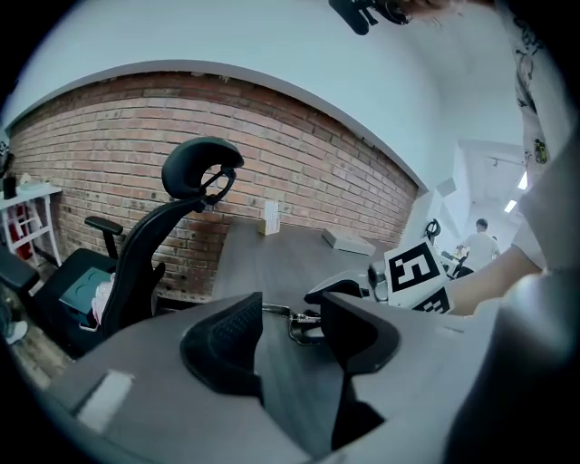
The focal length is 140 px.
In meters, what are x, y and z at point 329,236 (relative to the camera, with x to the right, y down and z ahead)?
(0.184, 0.043, 0.661)

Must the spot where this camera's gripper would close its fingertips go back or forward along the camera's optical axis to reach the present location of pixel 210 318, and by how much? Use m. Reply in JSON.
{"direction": "back", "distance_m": 0.050}

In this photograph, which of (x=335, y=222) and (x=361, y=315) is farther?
(x=335, y=222)

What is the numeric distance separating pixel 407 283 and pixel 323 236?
612 millimetres

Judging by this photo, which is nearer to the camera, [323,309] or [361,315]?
[361,315]

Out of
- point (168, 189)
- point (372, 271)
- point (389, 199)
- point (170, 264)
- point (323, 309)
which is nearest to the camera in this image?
point (323, 309)

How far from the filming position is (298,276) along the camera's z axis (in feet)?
1.096

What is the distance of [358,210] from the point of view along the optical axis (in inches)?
36.76

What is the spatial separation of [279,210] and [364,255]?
502 mm

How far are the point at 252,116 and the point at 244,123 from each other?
2.12 inches

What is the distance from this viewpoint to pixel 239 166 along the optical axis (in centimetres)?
35.3

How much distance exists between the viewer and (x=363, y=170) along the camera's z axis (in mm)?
836

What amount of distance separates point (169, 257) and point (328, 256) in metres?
0.840

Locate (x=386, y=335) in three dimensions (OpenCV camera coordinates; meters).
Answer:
(0.041, 0.048, 0.043)

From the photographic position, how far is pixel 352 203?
2.938ft

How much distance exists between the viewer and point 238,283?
0.830 feet

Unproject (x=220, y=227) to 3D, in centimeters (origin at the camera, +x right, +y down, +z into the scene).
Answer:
(-37.1, -0.2, 66.0)

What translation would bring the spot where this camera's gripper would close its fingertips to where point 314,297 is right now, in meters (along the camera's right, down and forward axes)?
(0.028, 0.062, 0.098)

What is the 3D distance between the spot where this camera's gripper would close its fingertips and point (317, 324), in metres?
0.108

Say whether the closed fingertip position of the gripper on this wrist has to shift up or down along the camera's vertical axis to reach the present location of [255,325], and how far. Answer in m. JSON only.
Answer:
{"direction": "down", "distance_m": 0.027}

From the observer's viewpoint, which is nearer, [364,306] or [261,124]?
[364,306]

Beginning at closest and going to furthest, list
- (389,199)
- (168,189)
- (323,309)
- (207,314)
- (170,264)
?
(207,314), (323,309), (168,189), (170,264), (389,199)

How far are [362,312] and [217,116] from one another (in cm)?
79.7

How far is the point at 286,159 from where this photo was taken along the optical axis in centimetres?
65.9

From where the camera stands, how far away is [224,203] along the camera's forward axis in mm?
630

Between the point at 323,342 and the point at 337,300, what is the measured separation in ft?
0.488

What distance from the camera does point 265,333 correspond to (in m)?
0.170
